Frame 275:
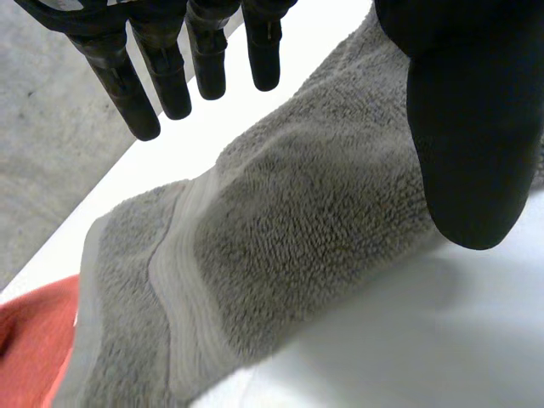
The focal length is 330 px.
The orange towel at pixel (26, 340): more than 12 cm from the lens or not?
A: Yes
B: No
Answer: A
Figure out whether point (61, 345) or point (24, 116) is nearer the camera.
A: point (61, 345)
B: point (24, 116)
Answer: A
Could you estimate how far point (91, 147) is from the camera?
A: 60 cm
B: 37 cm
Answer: A
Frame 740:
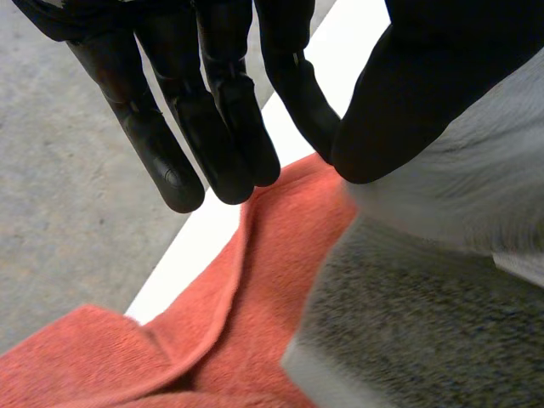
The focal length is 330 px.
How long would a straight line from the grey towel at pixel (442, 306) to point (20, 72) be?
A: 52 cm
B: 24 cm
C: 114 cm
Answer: A
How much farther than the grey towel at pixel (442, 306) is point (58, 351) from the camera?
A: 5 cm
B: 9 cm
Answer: B
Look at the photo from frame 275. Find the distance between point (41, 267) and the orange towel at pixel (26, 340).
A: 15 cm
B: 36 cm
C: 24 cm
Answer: C
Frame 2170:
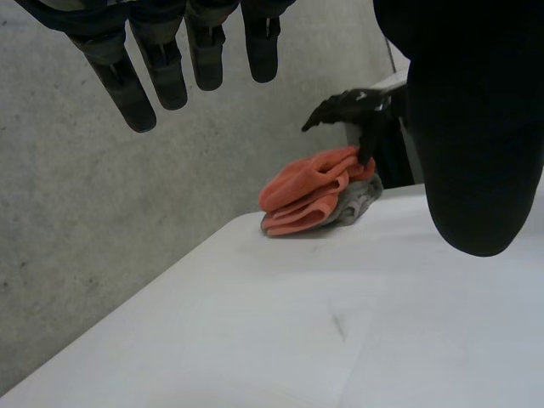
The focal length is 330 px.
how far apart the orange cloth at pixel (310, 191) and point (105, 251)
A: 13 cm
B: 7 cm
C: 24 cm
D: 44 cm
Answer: D
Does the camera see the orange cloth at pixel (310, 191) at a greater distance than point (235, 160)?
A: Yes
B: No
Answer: B
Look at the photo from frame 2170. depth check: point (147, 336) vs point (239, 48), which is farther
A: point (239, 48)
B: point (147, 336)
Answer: A
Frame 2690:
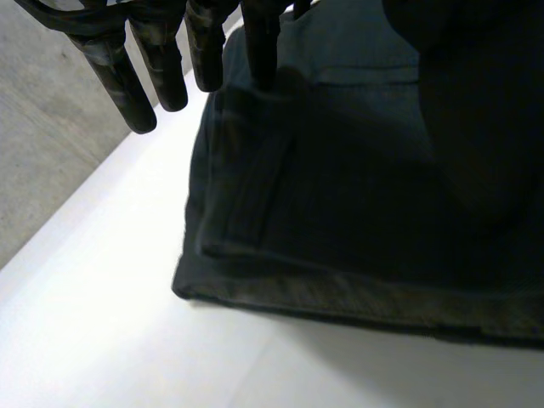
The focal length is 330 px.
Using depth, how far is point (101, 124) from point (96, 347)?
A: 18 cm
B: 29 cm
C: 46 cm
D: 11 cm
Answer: C
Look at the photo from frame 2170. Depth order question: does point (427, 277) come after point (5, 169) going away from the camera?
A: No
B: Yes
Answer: A
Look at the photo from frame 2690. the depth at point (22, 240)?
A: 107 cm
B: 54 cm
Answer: B
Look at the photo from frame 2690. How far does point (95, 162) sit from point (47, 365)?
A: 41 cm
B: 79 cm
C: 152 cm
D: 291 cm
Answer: A
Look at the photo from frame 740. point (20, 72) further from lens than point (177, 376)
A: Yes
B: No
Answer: A
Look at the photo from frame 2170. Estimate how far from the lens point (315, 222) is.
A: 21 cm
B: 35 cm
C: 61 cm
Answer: C
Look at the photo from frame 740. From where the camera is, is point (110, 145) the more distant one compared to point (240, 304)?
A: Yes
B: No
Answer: A
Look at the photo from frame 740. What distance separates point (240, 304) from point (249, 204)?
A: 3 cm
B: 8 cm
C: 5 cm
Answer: B
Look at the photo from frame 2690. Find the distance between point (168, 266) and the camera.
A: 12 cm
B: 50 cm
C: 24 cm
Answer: C
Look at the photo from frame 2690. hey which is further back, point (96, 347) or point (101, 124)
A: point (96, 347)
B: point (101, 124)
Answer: B
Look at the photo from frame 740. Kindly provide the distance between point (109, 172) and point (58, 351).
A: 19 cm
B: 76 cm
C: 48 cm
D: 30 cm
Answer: D
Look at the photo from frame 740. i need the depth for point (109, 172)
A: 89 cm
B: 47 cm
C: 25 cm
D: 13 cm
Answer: B
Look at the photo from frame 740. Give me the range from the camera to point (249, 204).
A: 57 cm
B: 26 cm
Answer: B
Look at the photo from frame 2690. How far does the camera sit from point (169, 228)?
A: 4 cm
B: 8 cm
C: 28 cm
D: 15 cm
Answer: C
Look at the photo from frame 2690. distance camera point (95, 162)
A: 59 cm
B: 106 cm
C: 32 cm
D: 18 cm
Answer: A
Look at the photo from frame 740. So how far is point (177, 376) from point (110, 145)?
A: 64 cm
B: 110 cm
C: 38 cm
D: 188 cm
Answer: C
